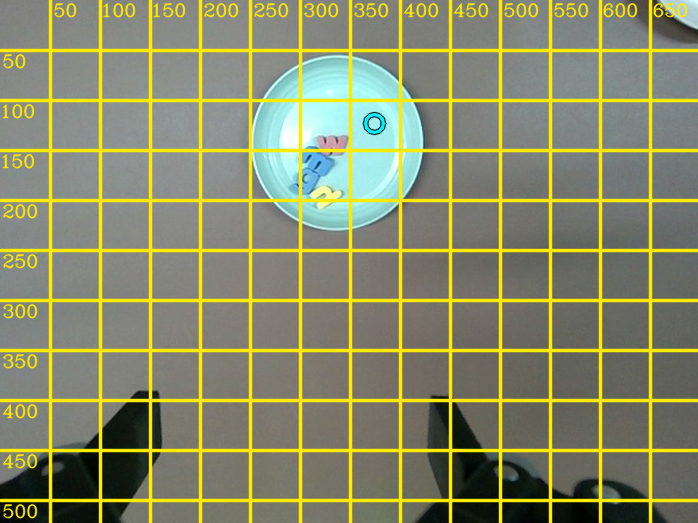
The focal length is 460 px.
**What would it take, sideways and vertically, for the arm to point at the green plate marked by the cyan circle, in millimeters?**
Adjust 69 millimetres right and 173 millimetres up.

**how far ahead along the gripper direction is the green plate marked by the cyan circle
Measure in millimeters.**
The green plate marked by the cyan circle is 392 millimetres ahead.

